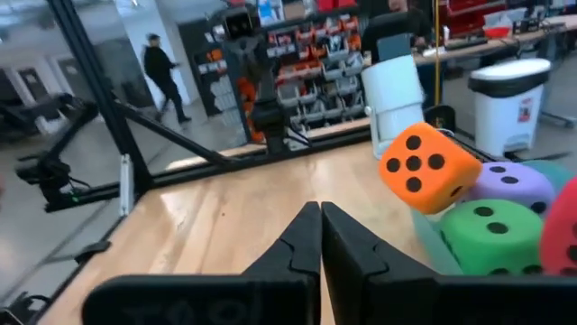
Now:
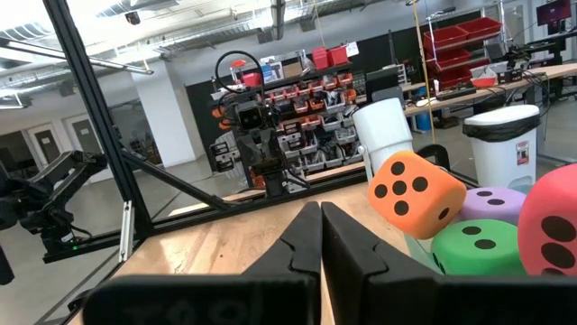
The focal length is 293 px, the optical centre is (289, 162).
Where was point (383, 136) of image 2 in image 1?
[393, 98]
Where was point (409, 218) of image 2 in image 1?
[421, 196]
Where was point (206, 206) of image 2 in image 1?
[205, 161]
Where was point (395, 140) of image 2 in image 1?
[405, 102]
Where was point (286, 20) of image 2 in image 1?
out of view
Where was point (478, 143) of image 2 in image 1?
[481, 99]
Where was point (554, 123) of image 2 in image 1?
[562, 78]
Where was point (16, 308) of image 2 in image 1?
[25, 244]
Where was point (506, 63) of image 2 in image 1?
[524, 10]
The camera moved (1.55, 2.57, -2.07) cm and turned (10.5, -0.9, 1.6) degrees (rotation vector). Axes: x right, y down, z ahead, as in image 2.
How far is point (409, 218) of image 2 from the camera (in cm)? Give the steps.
Same point in image 1: (421, 196)
Lens distortion: small
Without the rotation = (421, 196) rotated by (-10.5, 0.9, -1.6) degrees = (433, 249)
Shift in y = 249 - 218 = 31 px
Pixels from centre = 249 - 162 = 87 px
Depth = (focal length × move down - pixels from centre × move ahead) / shift = (293 × 2.57 - 87 × (-2.07)) / 31 = (753.01 - (-180.09)) / 31 = 933.1 / 31 = 30.1 cm
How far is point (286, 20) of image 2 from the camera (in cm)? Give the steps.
Same point in image 1: out of view, so can't triangulate
Estimated depth ≈ 439.2 cm
